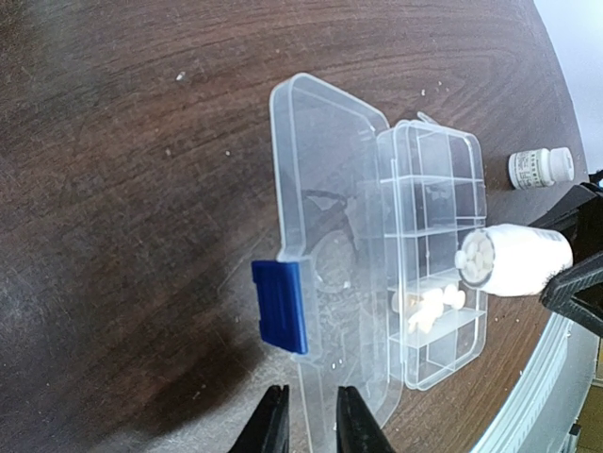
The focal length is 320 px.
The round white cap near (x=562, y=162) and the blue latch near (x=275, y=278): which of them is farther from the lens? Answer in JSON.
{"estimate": "round white cap"}
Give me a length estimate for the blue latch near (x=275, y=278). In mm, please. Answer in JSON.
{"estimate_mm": 25}
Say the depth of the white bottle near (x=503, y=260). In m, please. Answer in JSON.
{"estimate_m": 0.110}
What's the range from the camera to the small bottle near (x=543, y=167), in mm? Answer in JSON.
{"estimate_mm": 187}
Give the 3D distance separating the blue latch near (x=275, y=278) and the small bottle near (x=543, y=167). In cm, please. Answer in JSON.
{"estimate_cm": 21.8}
